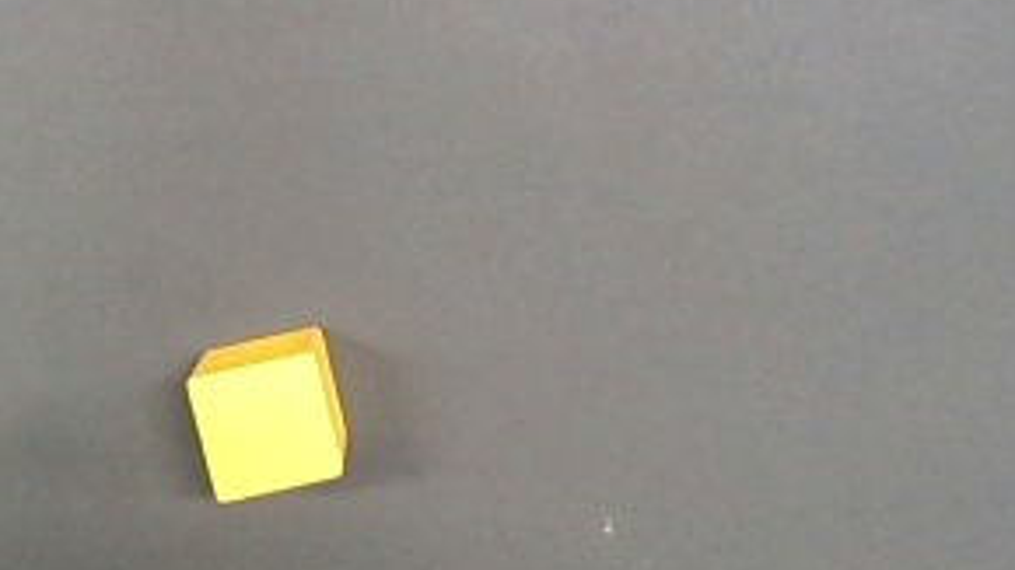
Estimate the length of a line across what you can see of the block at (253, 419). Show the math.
Actual size ≈ 5.9 cm
Edges: (195, 432), (345, 399)
Apparent size = √((345 − 195)² + (432 − 399)²) = 154 px
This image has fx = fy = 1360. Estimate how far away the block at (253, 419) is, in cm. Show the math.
Depth = focal length × actual size ÷ apparent size = 1360 × 5.9 ÷ 154 = 52.1 cm
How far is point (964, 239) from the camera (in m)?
0.56
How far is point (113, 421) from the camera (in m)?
0.56
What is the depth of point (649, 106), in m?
0.55
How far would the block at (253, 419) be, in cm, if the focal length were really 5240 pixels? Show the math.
Depth = focal length × actual size ÷ apparent size = 5240 × 5.9 ÷ 154 = 200.8 cm
